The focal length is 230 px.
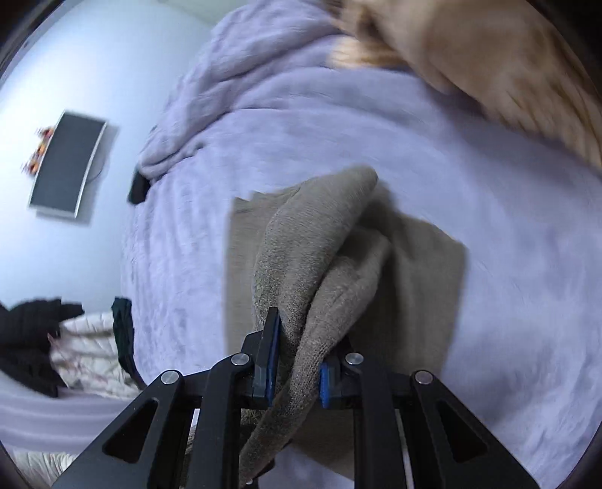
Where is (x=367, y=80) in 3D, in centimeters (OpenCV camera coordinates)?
(7.7, -18.8, 18.6)

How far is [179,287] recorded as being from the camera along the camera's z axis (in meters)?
0.40

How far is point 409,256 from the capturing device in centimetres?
17.0

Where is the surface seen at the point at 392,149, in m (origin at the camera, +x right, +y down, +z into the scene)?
(0.092, -0.102, 0.189)

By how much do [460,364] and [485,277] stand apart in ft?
0.22

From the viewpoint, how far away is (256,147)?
1.018ft

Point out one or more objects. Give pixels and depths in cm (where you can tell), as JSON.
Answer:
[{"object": "sweater", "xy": [315, 240], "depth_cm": 12.8}, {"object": "dark screen", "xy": [67, 166]}]

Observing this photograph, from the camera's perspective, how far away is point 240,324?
0.23 m

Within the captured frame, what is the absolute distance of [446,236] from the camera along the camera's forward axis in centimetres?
15.1

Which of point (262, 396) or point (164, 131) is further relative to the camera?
point (164, 131)

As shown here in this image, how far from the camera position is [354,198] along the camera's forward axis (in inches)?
5.17

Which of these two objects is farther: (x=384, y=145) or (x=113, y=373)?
(x=113, y=373)

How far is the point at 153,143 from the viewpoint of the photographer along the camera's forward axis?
1.645ft

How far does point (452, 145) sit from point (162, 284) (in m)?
0.56

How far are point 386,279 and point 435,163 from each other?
0.11 metres

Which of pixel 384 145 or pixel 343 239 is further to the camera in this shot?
pixel 384 145

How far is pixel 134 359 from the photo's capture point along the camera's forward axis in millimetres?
615

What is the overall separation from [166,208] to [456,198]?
0.56 meters
